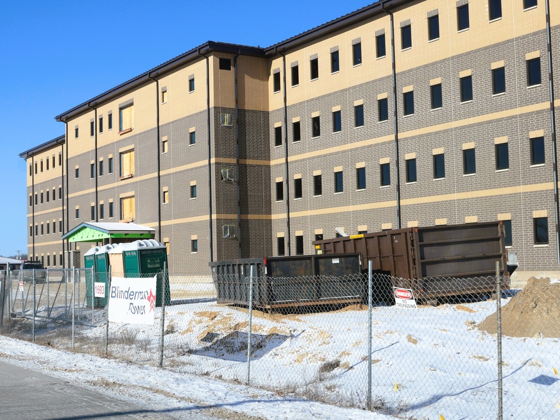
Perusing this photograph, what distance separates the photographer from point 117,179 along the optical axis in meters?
53.0

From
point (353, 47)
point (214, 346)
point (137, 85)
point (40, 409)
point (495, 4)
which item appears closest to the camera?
point (40, 409)

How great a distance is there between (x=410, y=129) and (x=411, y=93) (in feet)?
6.23

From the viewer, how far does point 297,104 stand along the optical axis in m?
42.2

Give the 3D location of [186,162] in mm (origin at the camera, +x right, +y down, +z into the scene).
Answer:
(-5980, -3052, 44698)

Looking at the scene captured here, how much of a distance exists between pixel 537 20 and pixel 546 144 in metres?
5.36

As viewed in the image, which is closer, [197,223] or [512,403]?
[512,403]

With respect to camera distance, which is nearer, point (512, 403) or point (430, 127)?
point (512, 403)

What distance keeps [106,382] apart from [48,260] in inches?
2403

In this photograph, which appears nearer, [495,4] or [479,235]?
[479,235]

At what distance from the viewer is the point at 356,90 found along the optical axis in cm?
3835

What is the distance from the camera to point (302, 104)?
41.8 metres

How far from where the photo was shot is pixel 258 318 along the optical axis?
20039 millimetres

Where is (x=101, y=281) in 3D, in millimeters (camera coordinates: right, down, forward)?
(-6884, 2749, 26769)

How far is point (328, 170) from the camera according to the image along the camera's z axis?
40316mm

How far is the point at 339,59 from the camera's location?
39265 mm

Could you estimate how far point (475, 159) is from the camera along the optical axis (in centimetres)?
3282

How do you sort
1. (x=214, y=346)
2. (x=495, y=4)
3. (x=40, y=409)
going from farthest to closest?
(x=495, y=4) → (x=214, y=346) → (x=40, y=409)

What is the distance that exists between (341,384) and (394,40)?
26402 mm

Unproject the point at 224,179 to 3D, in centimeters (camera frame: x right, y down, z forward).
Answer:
(-342, -189, 4263)

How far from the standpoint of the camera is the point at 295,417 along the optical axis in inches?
380

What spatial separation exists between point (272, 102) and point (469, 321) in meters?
28.5

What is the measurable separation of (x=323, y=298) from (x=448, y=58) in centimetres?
1760
